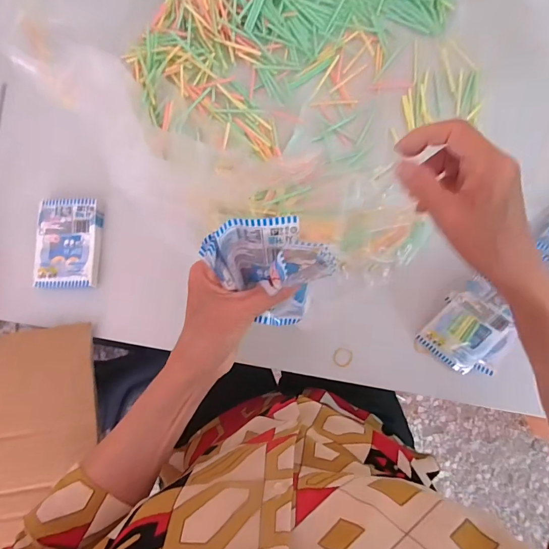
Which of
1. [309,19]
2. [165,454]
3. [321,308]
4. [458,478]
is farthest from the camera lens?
[458,478]

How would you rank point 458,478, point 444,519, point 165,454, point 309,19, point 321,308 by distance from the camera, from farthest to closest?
point 458,478 → point 309,19 → point 321,308 → point 165,454 → point 444,519

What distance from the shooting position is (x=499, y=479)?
1.028 meters

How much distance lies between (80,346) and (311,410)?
26.2 centimetres

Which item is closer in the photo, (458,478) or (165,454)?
(165,454)

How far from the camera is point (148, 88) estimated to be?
44.8cm

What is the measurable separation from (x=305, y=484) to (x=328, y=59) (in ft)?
1.549

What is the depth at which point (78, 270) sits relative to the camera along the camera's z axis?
0.430 meters

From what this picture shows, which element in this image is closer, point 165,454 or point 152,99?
point 165,454

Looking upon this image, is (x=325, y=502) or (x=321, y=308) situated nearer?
(x=325, y=502)

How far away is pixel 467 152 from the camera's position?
0.854 feet

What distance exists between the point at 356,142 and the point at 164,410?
366 mm

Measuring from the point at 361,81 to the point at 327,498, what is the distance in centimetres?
45.5

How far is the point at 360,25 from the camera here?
47.6 cm

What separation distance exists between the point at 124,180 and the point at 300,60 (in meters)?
0.266

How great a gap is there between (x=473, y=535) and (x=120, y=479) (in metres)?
0.255

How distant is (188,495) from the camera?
26.9cm

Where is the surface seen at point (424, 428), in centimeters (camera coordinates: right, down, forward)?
(42.4, 43.5, 104.7)

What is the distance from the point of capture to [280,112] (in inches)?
17.89

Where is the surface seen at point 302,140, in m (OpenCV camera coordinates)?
(0.033, -0.163, 0.450)

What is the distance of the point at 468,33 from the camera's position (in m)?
0.468

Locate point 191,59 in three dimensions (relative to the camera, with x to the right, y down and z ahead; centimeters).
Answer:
(-10.1, -26.0, 45.0)

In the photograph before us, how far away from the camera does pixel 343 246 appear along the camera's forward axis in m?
0.431
